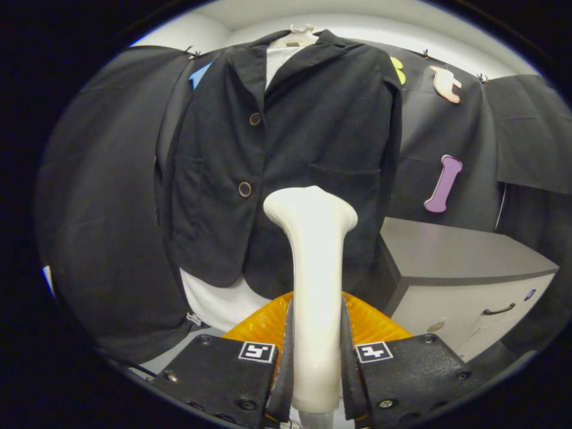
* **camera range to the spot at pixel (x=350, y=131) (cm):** 24
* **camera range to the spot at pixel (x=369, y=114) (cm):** 23
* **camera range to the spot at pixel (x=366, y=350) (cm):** 6
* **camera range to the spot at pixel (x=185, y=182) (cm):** 29
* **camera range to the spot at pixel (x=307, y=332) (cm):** 9
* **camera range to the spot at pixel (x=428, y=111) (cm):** 54
